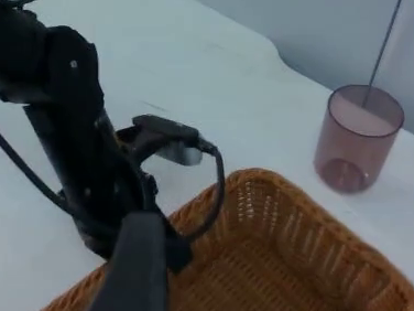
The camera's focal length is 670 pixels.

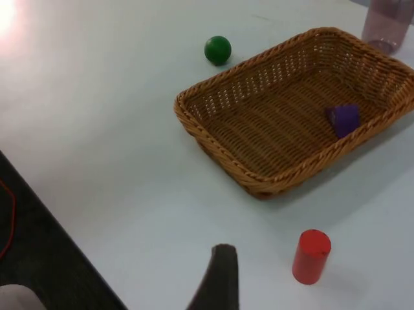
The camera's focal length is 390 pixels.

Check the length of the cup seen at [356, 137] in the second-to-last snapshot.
11.0 cm
